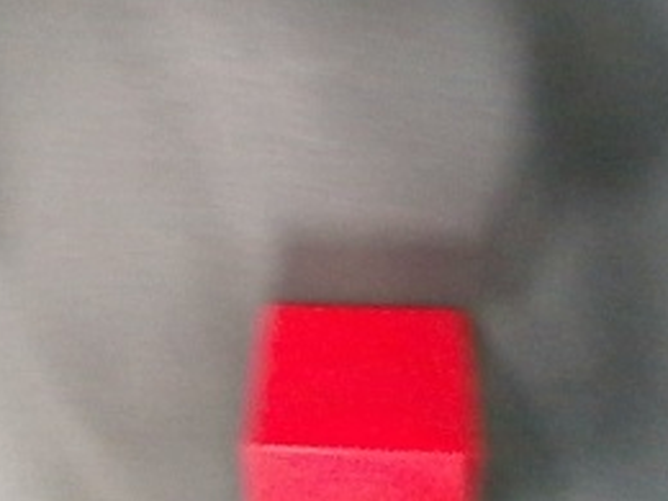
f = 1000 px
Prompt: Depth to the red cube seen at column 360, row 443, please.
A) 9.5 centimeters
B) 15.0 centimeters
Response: B

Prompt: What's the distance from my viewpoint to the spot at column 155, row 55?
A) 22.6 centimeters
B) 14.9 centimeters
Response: B

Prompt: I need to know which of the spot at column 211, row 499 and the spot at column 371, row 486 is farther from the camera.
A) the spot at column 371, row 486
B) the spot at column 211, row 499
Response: B

